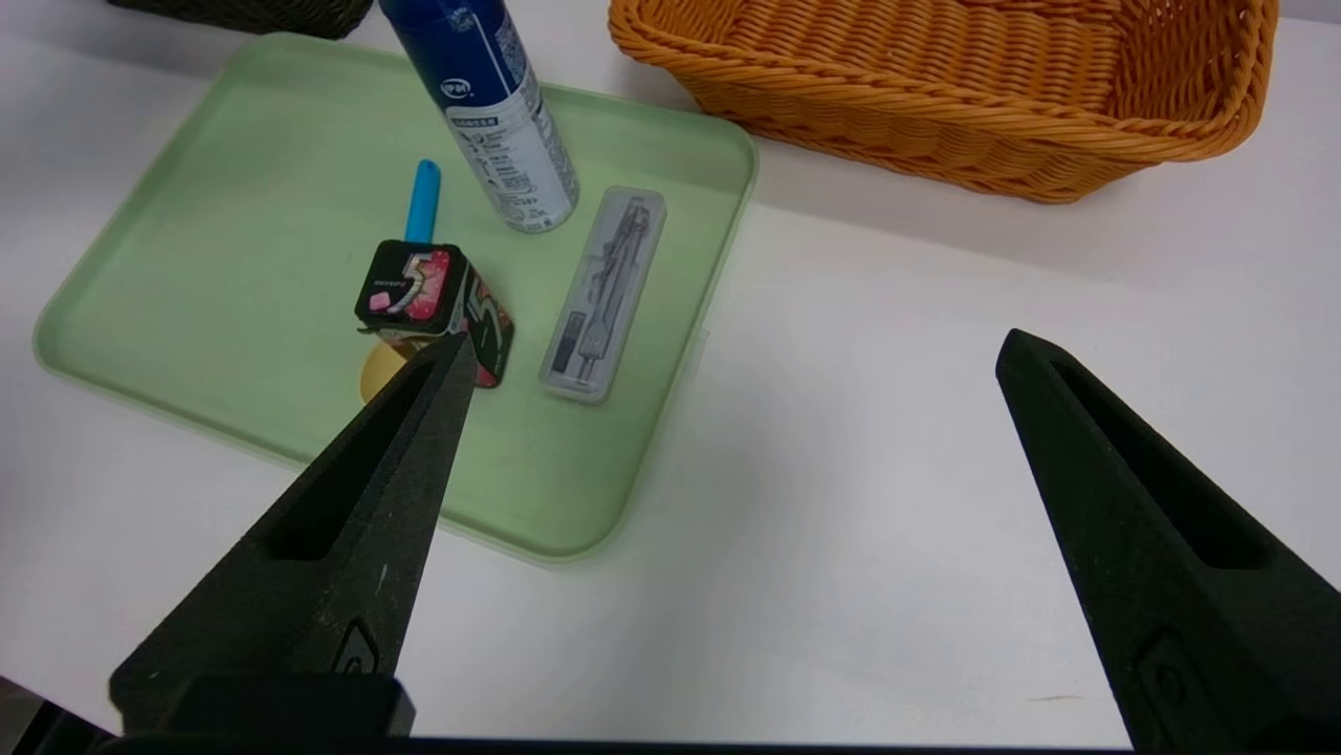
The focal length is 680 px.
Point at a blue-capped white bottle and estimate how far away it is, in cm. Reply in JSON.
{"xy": [458, 33], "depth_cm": 26.7}
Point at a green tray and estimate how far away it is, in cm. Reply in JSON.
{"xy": [197, 318], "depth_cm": 40.1}
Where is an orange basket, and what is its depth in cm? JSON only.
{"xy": [1124, 59], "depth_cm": 37.6}
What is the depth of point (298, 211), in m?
0.42
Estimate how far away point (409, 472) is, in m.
0.09
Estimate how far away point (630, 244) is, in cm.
37.2
